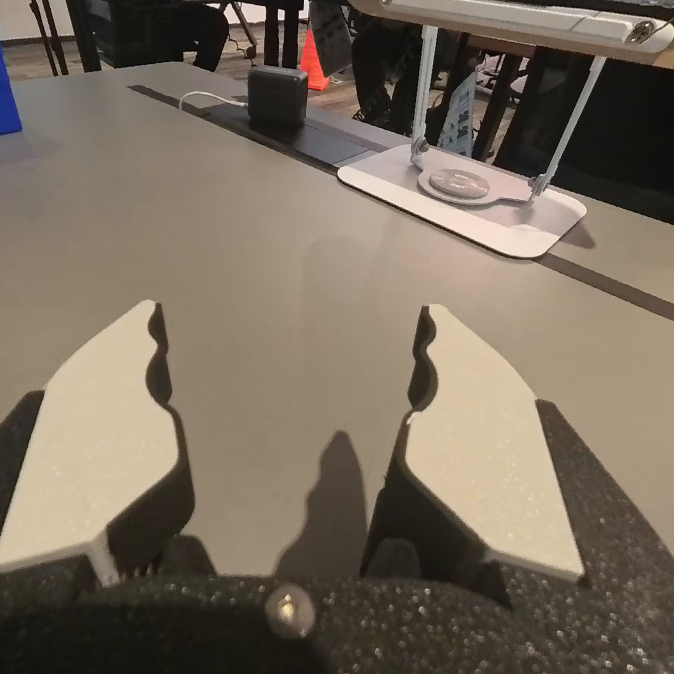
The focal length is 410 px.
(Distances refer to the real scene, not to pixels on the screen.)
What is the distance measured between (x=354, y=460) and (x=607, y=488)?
0.142m

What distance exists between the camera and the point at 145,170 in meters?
0.410

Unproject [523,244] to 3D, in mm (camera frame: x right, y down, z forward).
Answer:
(161, -81, 379)

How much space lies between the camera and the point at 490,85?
12.372 feet

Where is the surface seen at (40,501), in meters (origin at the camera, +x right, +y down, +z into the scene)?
(-0.048, 0.026, 0.060)

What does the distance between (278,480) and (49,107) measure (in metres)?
0.622

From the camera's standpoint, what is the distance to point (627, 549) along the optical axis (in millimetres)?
66

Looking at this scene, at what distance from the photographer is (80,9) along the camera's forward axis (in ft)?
3.321

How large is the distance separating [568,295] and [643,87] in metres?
0.776

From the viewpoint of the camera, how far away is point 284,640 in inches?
1.87

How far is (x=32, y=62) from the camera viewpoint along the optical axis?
3360mm

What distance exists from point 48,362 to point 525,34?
0.401m

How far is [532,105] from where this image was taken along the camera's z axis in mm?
979

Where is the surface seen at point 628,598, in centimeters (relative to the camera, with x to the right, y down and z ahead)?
(3.8, 3.5, 6.0)

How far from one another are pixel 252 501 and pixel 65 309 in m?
0.184

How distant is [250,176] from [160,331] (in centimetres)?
36.1

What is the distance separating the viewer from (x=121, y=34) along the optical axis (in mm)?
1894

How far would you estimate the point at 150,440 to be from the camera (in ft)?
0.237
